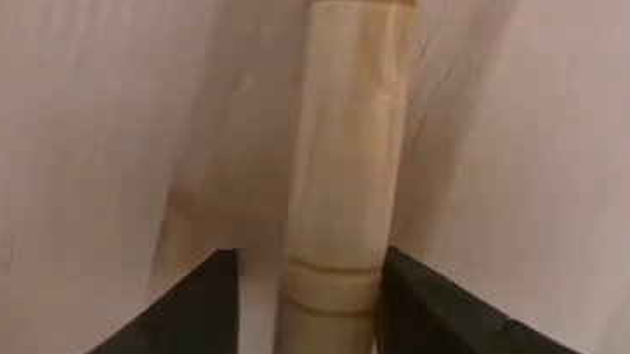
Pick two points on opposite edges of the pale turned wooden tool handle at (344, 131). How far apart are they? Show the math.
Actual span ≈ 1.6 cm
Edges: (299, 127), (402, 138)
Span in the image = √((402 − 299)² + (138 − 127)²) = 104 px
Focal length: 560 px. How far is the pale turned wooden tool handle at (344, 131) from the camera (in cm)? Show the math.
Distance = focal length × actual span ÷ span in the image = 560 × 1.6 ÷ 104 = 8.6 cm
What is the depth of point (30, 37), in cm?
10.1
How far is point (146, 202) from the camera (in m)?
0.11
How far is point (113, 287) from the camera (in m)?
0.11
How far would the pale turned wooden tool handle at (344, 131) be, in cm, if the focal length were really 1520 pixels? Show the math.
Distance = focal length × actual span ÷ span in the image = 1520 × 1.6 ÷ 104 = 23.4 cm
